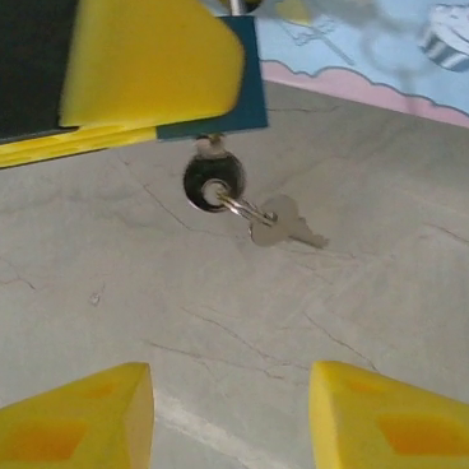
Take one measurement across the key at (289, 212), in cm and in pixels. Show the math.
Real size ≈ 1.6 cm
Endpoints: (289, 239), (290, 197)
Size in the image = √((290 - 289)² + (239 - 197)²) = 42 px
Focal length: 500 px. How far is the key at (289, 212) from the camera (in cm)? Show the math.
Depth = focal length · real size / size in the image = 500 · 1.6 / 42 = 19.0 cm
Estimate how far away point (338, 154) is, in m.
0.184
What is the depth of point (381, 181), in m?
0.176
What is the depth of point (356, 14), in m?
0.114
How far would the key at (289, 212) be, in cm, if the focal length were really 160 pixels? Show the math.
Depth = focal length · real size / size in the image = 160 · 1.6 / 42 = 6.1 cm
